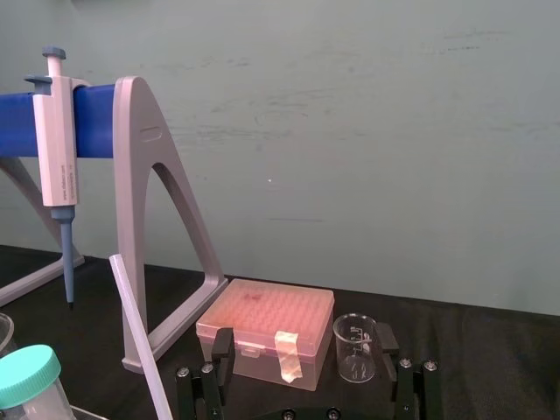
**does the point at (234,189) sit further than 0.42 metres away from the lens
[A] Yes
[B] No**
A

**Nearer to camera: the point at (164,354), or the point at (528,192)?
[A] the point at (164,354)
[B] the point at (528,192)**
A

**Is the distance from the camera to the point at (295,137) greater than the distance to the point at (18,376)?
[A] Yes
[B] No**
A

**Give an estimate of the distance between the point at (18,376) and the point at (164,354).
[A] 0.19 metres
[B] 0.38 metres**
A

**Need depth of the point at (250,63) from the camera.
[A] 0.65 metres
[B] 1.22 metres**
A

**What's the distance from my viewpoint to the point at (2,97)?
[A] 0.38 metres
[B] 0.72 metres
[C] 1.37 metres
[D] 2.61 metres**
A

